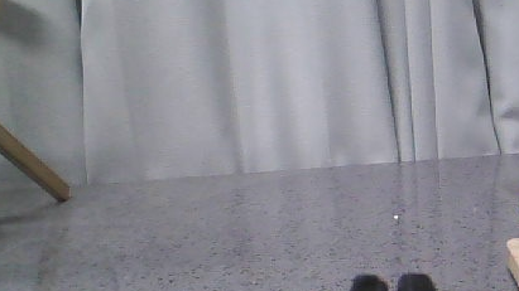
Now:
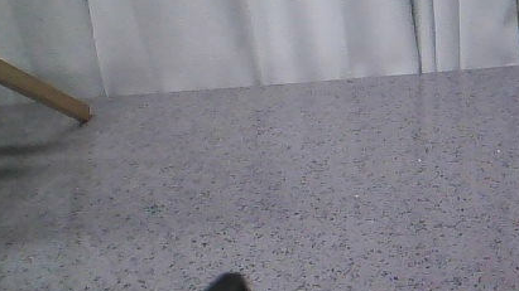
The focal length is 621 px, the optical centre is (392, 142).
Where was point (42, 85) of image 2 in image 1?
[27, 151]
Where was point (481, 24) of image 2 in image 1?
[456, 114]
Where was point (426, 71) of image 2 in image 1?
[405, 159]
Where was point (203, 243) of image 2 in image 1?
[170, 280]
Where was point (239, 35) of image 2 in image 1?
[225, 124]
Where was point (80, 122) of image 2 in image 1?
[57, 201]
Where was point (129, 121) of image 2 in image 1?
[108, 200]
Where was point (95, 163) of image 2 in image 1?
[68, 228]
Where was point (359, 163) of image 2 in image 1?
[335, 221]
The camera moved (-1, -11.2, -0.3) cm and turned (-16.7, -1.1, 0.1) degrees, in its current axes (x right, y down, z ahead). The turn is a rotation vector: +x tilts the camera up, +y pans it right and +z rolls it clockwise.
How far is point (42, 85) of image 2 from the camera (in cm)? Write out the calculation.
Match in image 1: (27, 151)
Lens distortion: small
Corrected for the turn = (27, 151) rotated by (16.7, 1.1, -0.1) degrees = (29, -33)
Disparity in y = -33 - 85 = -118 px
Pixels from centre = -33 - 142 = -175 px
Depth = (focal length · move down - pixels from centre · move ahead) / disparity = (621 · (-11.2) - (-175) · (-0.3)) / (-118) = (-6955.2 - 52.5) / (-118) = -7007.7 / (-118) = 59.4 cm
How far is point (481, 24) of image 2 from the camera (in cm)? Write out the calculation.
Match in image 1: (456, 114)
Lens distortion: small
Corrected for the turn = (456, 114) rotated by (16.7, 1.1, -0.1) degrees = (472, -76)
Disparity in y = -76 - 24 = -100 px
Pixels from centre = -76 - 142 = -218 px
Depth = (focal length · move down - pixels from centre · move ahead) / disparity = (621 · (-11.2) - (-218) · (-0.3)) / (-100) = (-6955.2 - 65.4) / (-100) = -7020.6 / (-100) = 70.2 cm
